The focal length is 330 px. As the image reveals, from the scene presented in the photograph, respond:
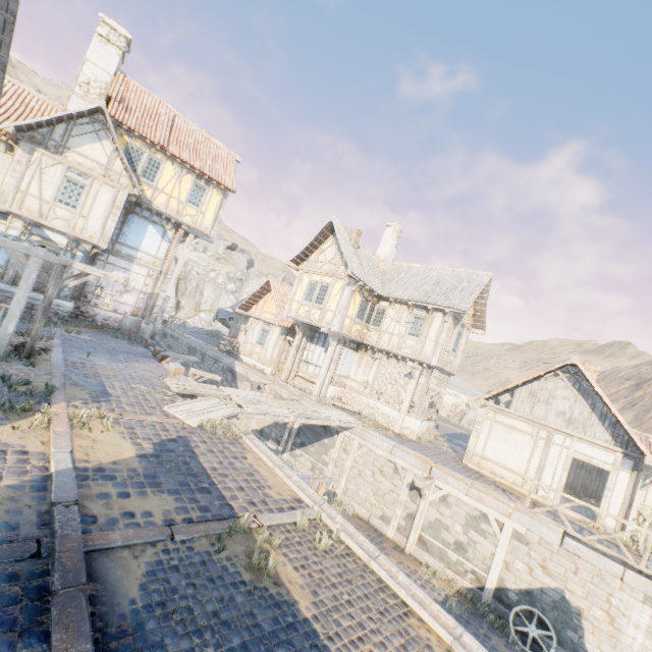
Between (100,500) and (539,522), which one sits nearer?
(100,500)

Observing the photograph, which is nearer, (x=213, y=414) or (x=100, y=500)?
(x=100, y=500)

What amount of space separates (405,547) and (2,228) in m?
22.3

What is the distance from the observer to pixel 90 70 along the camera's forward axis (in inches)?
635

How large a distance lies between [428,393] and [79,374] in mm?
14991

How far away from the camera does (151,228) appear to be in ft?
59.0

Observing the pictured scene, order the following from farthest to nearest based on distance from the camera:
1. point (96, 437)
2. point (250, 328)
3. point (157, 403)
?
point (250, 328) → point (157, 403) → point (96, 437)

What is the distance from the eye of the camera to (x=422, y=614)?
4.55m

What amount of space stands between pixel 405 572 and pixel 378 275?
15.2 m

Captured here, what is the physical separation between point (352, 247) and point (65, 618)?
710 inches

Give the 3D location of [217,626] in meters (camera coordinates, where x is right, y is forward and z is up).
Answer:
(-1.14, 3.43, -3.15)

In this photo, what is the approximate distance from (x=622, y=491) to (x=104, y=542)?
53.9 feet

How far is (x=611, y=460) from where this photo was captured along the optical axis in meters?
12.5

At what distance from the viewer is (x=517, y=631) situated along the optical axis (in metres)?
10.2

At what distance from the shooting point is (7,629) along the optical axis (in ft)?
8.96

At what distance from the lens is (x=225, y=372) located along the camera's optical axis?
21797 mm

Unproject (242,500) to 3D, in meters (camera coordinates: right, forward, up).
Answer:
(-1.49, 5.86, -3.14)

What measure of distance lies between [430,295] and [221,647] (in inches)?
675

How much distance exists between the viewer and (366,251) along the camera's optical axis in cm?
2105

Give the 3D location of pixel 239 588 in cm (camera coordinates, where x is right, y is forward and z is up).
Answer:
(-106, 400, -322)

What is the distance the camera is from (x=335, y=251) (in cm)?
1873

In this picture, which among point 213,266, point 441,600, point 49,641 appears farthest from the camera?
point 213,266
